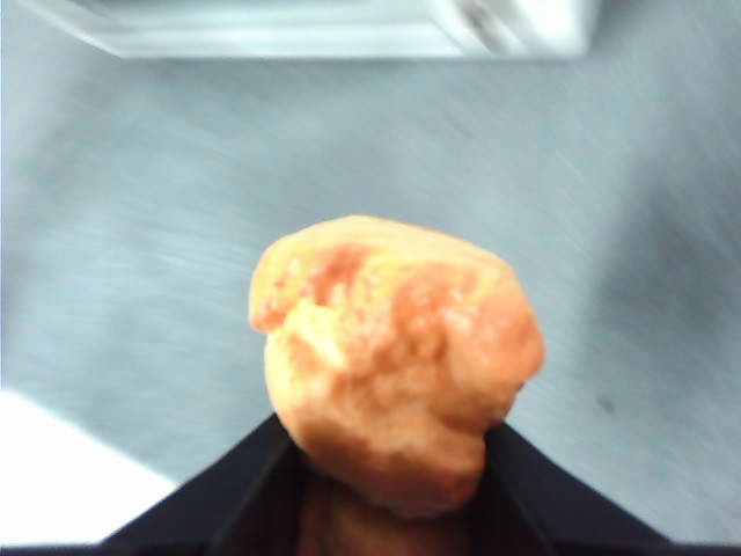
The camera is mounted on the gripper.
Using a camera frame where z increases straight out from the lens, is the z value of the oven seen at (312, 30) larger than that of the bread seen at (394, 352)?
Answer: Yes.
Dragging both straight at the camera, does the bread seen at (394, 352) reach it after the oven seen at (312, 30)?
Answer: No.
